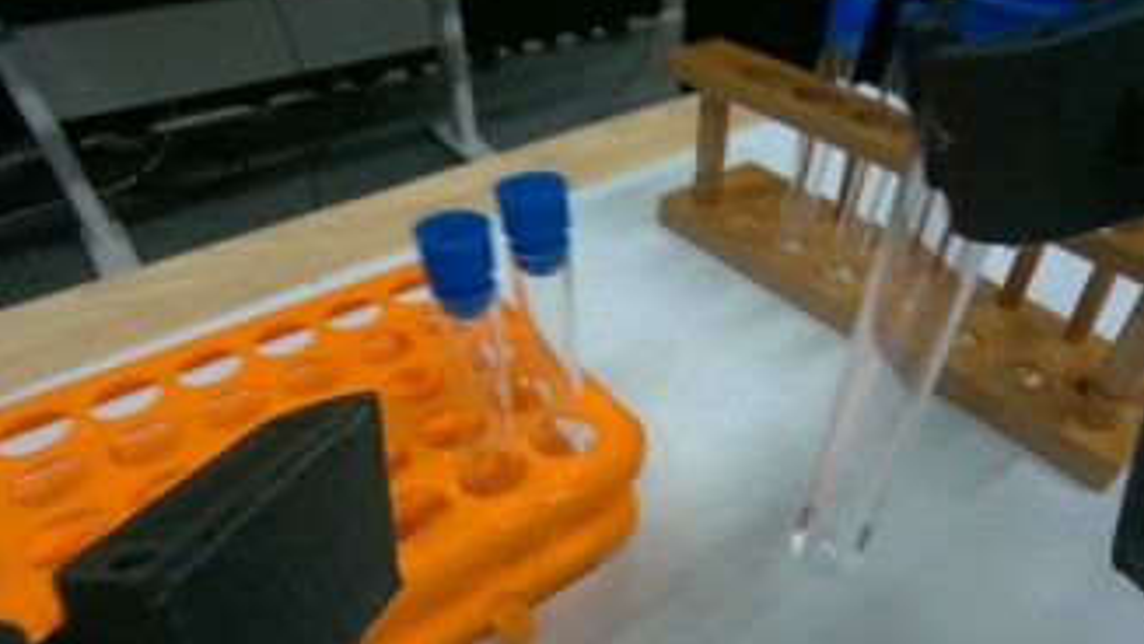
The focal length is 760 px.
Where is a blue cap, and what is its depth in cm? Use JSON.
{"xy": [453, 232], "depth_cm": 15.7}
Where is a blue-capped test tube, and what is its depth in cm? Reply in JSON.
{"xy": [474, 425], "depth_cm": 18.8}
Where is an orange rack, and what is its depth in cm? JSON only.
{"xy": [61, 460], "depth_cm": 19.8}
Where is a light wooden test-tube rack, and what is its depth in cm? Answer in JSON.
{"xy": [1054, 386], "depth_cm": 28.7}
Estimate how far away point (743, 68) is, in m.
0.322
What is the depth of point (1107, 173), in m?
0.083
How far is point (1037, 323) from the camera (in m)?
0.316
